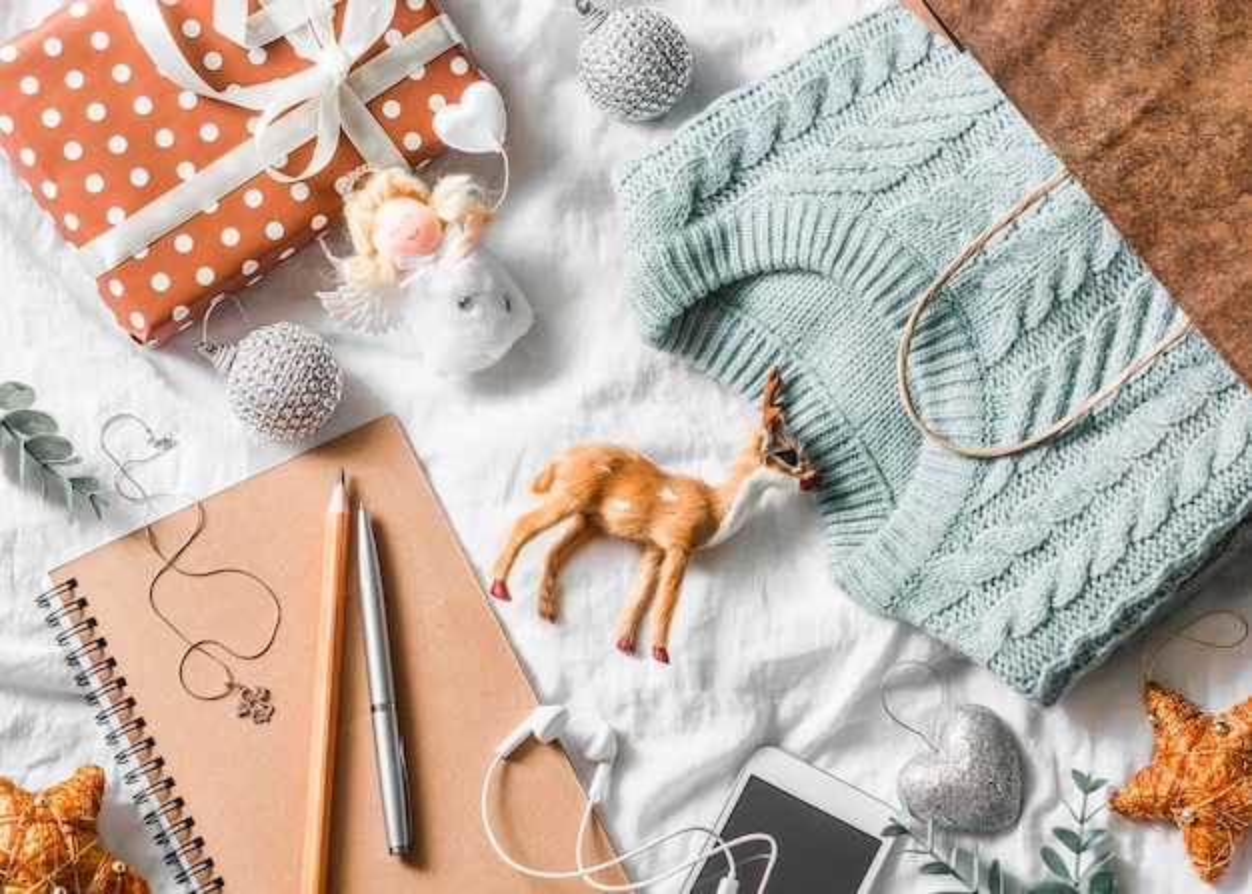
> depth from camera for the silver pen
78.9 cm.
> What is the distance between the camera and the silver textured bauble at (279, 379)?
77.3 cm.
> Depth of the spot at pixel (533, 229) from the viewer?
81.7 cm.
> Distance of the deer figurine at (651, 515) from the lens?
78.1 cm.
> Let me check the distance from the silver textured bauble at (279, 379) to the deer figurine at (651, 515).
15.3 cm.
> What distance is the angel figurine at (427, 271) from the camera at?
77.8 cm.
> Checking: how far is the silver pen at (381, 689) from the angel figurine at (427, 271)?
16.5 cm.
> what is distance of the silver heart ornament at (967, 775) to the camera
77.9 cm.
